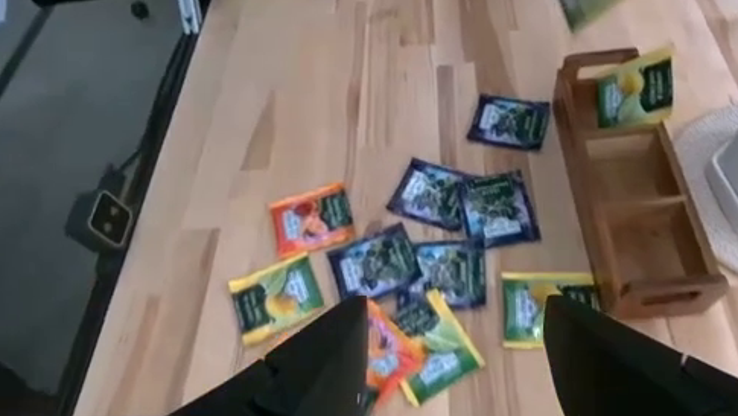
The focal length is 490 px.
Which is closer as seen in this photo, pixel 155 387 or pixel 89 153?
pixel 155 387

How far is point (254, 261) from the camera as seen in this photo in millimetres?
475

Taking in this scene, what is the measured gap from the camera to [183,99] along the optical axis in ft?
2.053

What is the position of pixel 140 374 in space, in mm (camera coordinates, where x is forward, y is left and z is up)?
(435, 195, -143)

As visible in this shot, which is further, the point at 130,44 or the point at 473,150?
the point at 130,44

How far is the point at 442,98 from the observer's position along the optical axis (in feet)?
1.786

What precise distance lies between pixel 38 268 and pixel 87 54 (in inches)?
40.12

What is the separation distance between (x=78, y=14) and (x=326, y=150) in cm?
236.0

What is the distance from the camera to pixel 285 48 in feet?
2.117

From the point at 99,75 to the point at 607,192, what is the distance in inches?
85.52

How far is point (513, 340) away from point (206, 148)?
1.286 ft

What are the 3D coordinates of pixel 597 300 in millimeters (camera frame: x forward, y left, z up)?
(381, -186, -76)

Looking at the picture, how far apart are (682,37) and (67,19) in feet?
8.451

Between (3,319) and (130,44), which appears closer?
(3,319)

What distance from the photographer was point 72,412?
0.416m

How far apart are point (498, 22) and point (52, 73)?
7.057 ft

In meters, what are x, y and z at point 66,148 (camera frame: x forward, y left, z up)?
(1.897, 1.087, 0.211)

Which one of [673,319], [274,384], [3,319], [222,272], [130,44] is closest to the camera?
[274,384]

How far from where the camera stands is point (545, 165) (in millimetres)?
468

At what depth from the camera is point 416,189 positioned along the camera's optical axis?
48.0 centimetres

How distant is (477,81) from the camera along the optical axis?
0.547m

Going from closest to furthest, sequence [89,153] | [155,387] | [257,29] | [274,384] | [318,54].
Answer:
[274,384]
[155,387]
[318,54]
[257,29]
[89,153]

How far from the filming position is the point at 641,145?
0.426 metres
